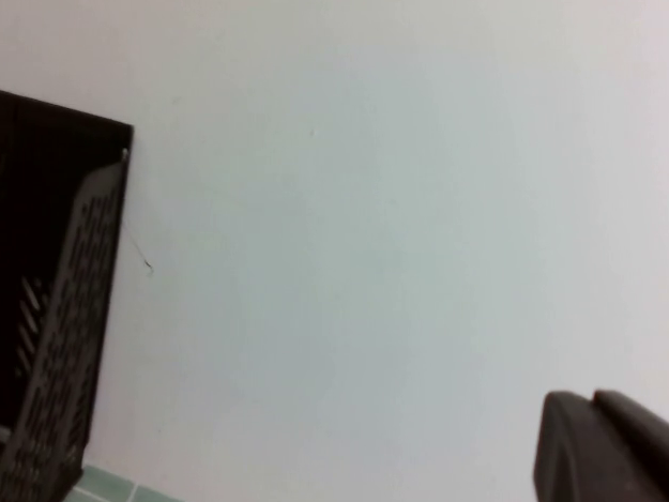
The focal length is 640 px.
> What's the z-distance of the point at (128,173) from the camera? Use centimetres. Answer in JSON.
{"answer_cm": 47.1}
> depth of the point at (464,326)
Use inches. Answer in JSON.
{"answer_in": 17.7}
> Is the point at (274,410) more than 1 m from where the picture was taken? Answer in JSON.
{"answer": false}
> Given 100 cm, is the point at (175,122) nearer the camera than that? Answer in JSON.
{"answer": true}
